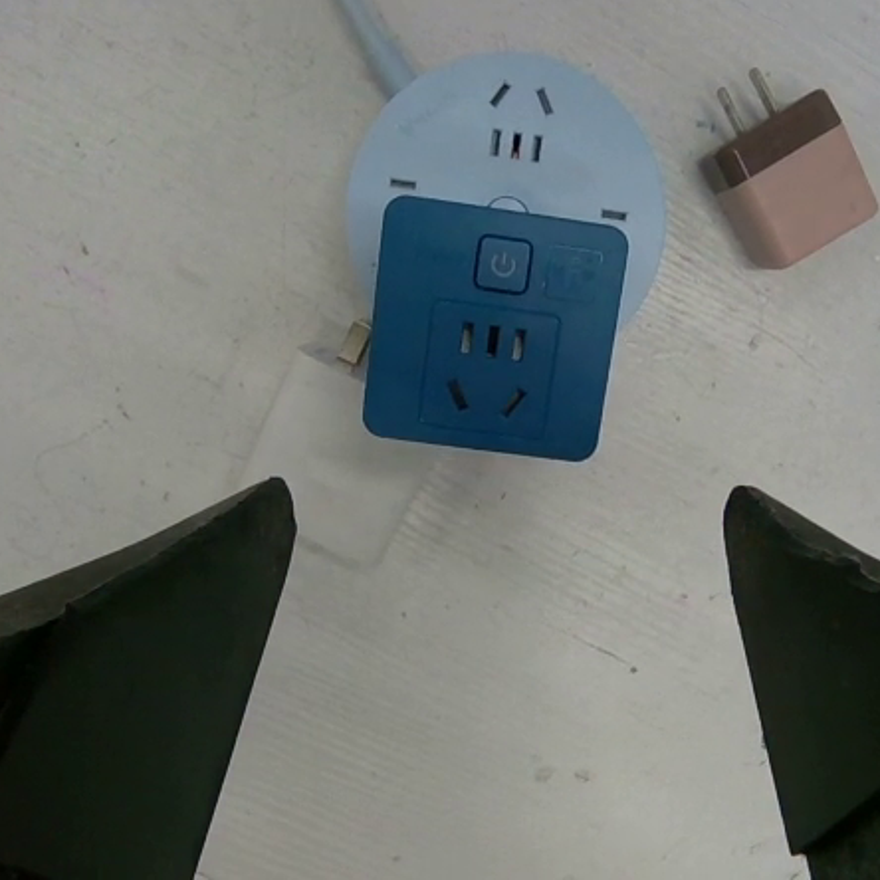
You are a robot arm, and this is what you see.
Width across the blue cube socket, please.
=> To fit around the blue cube socket, the fingers should spread 6 cm.
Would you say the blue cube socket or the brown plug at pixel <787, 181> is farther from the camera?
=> Between the blue cube socket and the brown plug at pixel <787, 181>, the greater distance from the camera belongs to the brown plug.
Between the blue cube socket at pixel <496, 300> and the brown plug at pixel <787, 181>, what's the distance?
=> The blue cube socket at pixel <496, 300> and the brown plug at pixel <787, 181> sit about 12 cm from each other.
